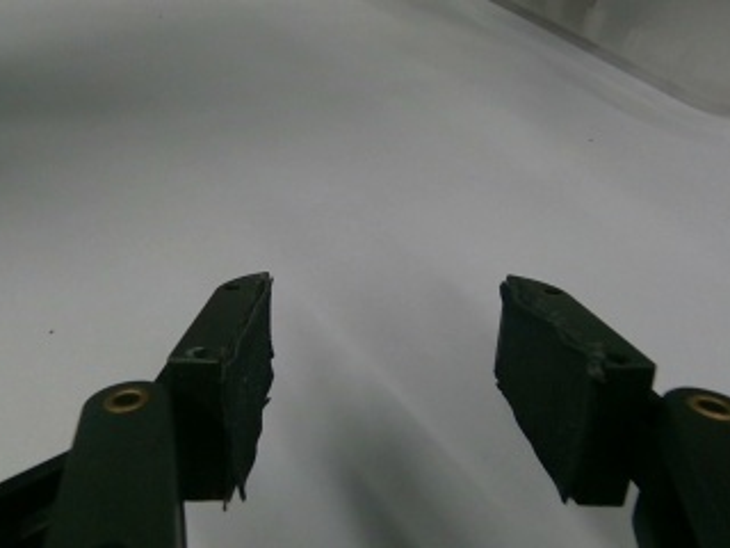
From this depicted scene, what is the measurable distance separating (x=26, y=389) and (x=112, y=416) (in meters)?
0.10

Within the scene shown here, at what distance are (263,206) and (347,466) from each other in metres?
0.10

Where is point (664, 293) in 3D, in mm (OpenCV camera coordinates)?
(94, 6, 161)

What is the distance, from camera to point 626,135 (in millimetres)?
212

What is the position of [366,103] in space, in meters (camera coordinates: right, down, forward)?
(0.000, -0.077, 0.225)

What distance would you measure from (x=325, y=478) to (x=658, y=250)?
13.3cm

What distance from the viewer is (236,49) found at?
25.5cm

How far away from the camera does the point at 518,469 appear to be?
12.5 cm

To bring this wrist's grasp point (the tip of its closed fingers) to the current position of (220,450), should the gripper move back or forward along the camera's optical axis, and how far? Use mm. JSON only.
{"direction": "back", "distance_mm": 42}

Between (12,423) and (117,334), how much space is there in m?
0.04

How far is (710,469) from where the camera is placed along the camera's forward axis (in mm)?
57

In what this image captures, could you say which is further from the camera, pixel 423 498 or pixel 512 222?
pixel 512 222

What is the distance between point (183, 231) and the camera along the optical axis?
174 millimetres

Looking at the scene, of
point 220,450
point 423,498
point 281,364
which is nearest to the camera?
point 220,450

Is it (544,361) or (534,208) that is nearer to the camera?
(544,361)

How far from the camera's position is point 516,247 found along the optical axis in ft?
0.56

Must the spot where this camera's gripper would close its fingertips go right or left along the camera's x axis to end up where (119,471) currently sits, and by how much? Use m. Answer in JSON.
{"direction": "left", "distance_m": 0.030}

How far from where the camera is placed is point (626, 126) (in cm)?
21.7

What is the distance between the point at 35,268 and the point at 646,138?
0.24 metres

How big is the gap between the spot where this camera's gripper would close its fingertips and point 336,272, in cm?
5.2

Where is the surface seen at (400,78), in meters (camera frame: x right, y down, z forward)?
(0.017, -0.094, 0.239)

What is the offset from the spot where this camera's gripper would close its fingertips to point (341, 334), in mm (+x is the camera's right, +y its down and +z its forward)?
(-10, 12, 36)

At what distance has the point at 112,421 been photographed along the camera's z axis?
61mm

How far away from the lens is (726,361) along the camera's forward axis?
0.477ft

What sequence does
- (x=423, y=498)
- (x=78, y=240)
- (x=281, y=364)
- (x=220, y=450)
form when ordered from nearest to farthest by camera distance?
(x=220, y=450) → (x=423, y=498) → (x=281, y=364) → (x=78, y=240)

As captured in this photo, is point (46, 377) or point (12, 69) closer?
point (46, 377)
